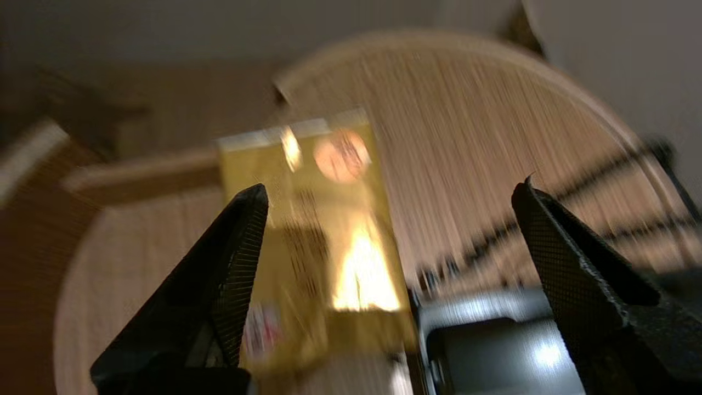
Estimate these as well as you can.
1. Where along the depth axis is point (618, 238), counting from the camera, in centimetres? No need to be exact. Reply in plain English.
Point (618, 238) appears at a camera distance of 28 cm.
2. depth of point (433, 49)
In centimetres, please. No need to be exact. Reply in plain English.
Point (433, 49) has a depth from the camera of 32 cm.
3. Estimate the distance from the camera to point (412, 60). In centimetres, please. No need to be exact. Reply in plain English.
The camera sees point (412, 60) at a depth of 32 cm.
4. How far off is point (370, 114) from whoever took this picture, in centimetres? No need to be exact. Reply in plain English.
The depth at point (370, 114) is 30 cm.
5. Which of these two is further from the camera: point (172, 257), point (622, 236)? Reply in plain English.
Depth comparison of point (172, 257) and point (622, 236): the farther is point (172, 257).
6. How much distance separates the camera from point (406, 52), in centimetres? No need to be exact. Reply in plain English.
The z-distance from the camera to point (406, 52) is 32 cm.
